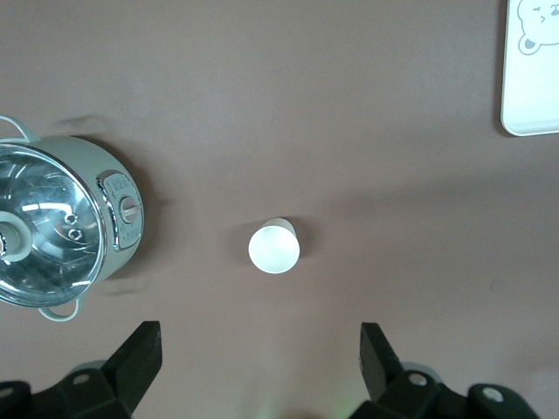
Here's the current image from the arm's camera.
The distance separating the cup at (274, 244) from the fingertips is 34.4 cm.
